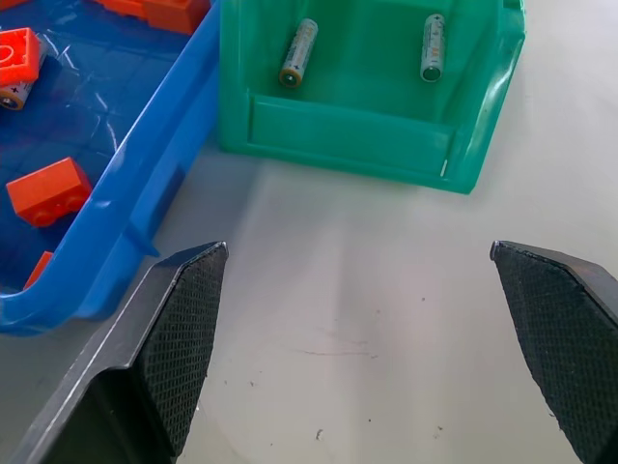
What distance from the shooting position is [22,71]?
212mm

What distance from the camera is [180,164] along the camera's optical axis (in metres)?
0.186

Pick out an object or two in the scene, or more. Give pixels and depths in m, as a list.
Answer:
- green bin (367, 145): 0.189 m

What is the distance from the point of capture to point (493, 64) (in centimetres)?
16.9

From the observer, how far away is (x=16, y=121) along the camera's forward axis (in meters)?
0.207

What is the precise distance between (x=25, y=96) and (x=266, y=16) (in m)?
0.144

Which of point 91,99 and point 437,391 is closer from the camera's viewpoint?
point 437,391

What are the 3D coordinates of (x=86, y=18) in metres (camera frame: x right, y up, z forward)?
(-0.142, 0.138, 0.245)

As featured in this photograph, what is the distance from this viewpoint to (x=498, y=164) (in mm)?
210

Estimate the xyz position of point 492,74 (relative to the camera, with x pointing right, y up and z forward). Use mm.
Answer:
(85, 70, 169)

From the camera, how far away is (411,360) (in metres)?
0.164

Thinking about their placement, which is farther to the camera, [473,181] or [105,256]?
[473,181]

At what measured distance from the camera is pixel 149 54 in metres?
0.231

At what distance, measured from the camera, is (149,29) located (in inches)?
9.49

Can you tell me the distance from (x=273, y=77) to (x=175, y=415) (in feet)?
0.653

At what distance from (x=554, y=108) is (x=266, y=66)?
17.7cm

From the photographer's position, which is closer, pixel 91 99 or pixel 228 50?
pixel 228 50

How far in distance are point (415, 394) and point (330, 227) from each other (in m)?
0.084
